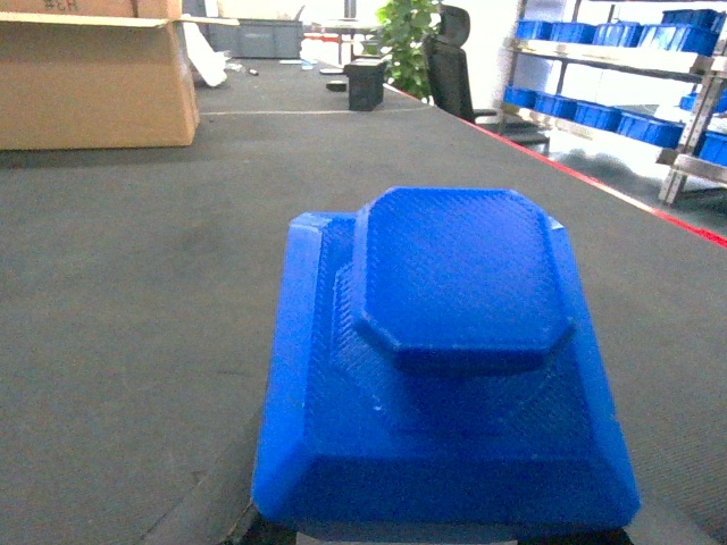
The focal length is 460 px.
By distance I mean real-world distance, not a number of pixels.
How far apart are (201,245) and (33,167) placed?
1.666 ft

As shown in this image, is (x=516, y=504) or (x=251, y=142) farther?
(x=251, y=142)

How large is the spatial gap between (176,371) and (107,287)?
186 mm

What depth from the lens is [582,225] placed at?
73.3 centimetres

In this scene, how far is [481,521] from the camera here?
6.4 cm

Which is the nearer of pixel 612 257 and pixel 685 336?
pixel 685 336

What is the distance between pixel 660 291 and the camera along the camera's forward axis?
560mm

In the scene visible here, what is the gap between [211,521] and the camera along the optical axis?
62mm

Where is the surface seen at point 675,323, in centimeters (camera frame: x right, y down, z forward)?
(33.0, 4.3, 50.0)

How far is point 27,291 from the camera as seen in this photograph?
50.4cm

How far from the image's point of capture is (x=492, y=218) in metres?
0.068

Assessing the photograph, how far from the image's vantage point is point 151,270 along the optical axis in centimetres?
55.2

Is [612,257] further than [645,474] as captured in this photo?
Yes

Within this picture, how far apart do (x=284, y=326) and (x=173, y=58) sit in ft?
3.445

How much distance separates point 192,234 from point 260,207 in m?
0.134

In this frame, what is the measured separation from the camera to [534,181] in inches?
36.02

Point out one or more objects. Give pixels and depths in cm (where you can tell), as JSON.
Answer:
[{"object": "blue shelf containers", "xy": [636, 122]}, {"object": "dark table", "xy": [114, 285], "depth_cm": 52.0}]

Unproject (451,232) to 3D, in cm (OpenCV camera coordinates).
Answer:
(1.1, -0.7, 6.5)
